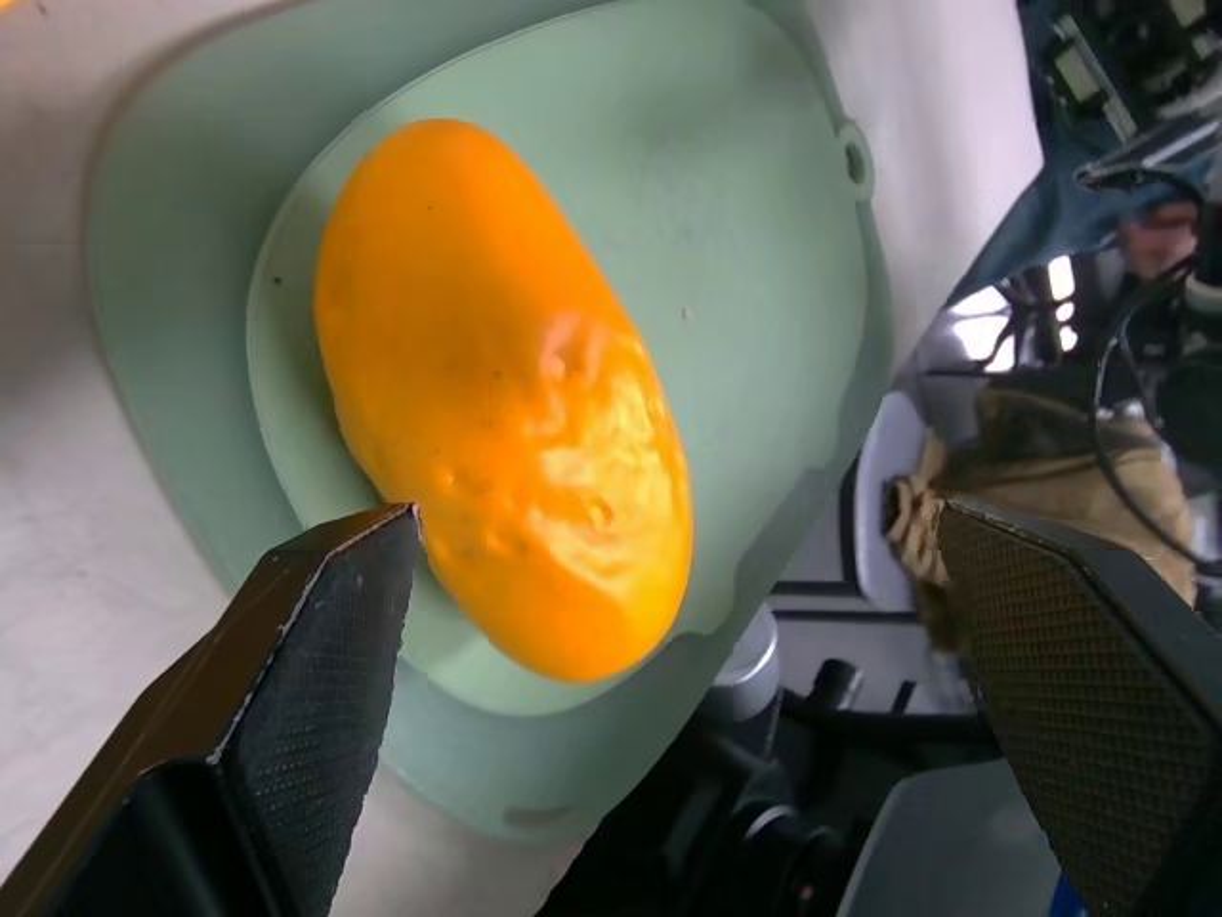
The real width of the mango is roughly 5 cm.
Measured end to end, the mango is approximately 10 cm.
